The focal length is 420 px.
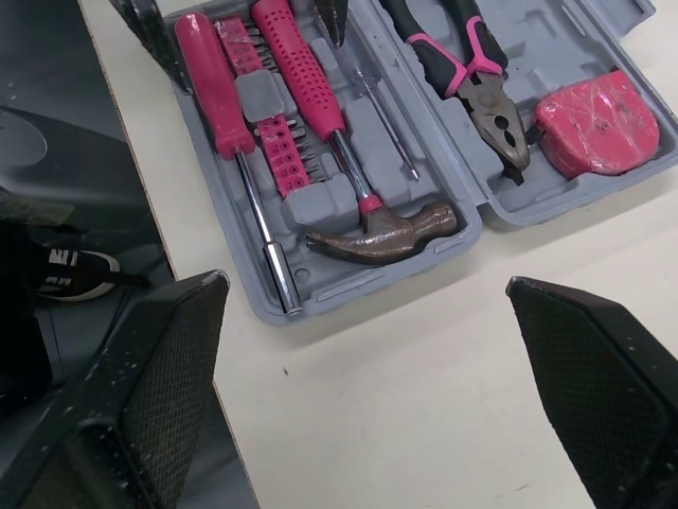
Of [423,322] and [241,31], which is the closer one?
[423,322]

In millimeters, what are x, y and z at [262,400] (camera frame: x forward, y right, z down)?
(199, -38, 69)

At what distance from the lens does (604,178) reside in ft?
0.72

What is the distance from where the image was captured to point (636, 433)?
60mm

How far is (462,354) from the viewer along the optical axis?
0.675 feet

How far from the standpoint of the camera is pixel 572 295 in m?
0.08

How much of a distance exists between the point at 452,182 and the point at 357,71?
90 millimetres

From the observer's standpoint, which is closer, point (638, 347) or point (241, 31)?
point (638, 347)

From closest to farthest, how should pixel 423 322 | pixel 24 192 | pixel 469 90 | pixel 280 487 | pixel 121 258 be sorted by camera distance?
pixel 280 487, pixel 423 322, pixel 469 90, pixel 24 192, pixel 121 258

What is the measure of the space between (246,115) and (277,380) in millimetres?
143

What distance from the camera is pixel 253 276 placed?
19.8cm

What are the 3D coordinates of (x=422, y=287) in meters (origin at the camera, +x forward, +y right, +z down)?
(0.216, 0.042, 0.016)

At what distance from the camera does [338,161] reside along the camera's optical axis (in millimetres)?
226

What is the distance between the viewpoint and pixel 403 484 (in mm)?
188

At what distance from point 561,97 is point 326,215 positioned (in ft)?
0.49

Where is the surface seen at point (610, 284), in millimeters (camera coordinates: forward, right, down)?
(215, 141, 14)

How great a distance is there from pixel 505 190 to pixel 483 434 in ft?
0.42

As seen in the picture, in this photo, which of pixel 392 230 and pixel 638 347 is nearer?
pixel 638 347

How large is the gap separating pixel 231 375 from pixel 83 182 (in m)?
0.25

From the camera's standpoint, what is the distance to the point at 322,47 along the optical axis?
251mm

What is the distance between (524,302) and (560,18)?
246 mm

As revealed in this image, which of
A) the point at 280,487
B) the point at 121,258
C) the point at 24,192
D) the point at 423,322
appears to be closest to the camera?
the point at 280,487

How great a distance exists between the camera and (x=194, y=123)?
22.9 cm
